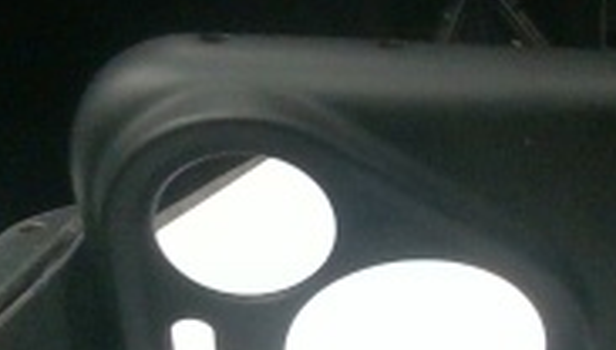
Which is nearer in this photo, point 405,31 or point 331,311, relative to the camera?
point 331,311

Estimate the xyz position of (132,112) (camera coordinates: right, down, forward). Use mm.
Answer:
(-17, -6, 73)

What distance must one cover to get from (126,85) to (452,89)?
3.2 centimetres

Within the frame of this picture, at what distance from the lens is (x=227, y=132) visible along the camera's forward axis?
0.234 feet

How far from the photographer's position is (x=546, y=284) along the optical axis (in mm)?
77

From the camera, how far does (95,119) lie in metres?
0.07

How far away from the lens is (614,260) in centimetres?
7.6

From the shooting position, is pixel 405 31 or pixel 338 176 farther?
pixel 405 31

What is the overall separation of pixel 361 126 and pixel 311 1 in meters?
1.28

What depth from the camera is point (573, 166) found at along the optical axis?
7.2 centimetres

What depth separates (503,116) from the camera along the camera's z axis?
0.230 feet

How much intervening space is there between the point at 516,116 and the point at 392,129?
0.040 feet

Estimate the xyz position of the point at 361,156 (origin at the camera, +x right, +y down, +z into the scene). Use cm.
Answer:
(0.5, -0.2, 7.1)

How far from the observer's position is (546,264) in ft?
0.25

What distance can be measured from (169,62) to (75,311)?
31 millimetres

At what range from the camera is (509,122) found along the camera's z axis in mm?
70

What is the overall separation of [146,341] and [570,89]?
53 millimetres

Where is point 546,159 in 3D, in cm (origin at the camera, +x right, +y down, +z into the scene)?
(2.4, -0.1, 7.2)

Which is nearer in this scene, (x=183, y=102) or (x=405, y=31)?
(x=183, y=102)

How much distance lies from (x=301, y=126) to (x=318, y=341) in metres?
0.03

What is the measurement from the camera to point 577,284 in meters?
0.08
